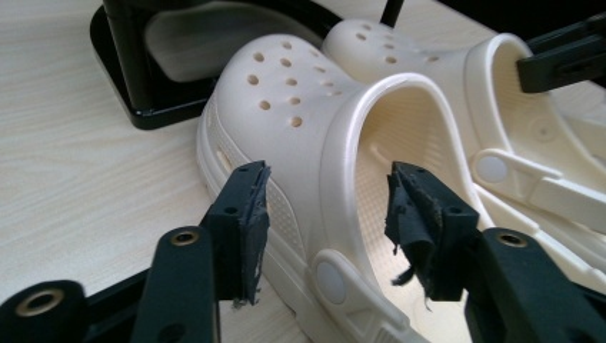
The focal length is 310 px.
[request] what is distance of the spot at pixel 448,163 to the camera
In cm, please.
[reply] It's roughly 16.2 cm from the lens.
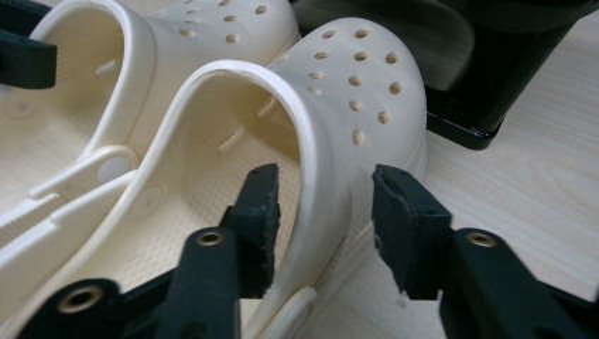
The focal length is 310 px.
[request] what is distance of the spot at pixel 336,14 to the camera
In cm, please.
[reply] It's roughly 31.3 cm from the lens.
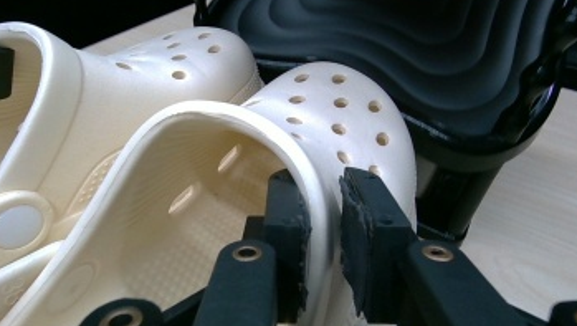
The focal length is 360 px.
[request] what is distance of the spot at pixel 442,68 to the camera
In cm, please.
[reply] It's roughly 24.8 cm from the lens.
